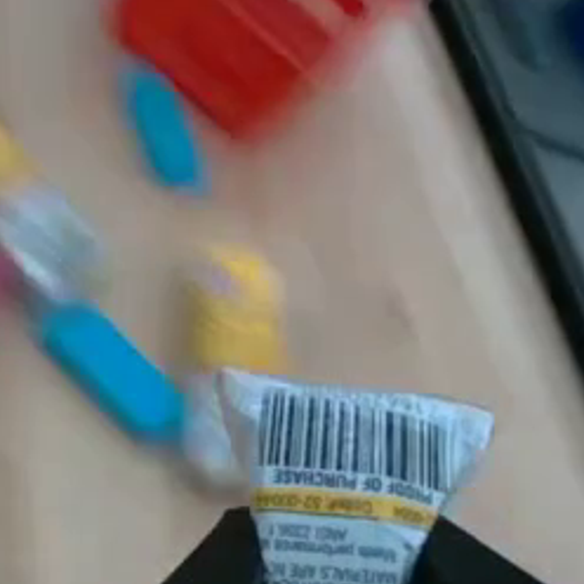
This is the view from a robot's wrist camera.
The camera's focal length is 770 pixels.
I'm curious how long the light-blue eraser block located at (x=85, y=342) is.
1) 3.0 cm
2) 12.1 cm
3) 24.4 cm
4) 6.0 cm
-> 4)
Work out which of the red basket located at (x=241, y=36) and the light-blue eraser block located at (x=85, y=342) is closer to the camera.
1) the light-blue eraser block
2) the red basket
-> 1)
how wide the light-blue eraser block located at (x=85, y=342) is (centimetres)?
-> 2.1 cm.
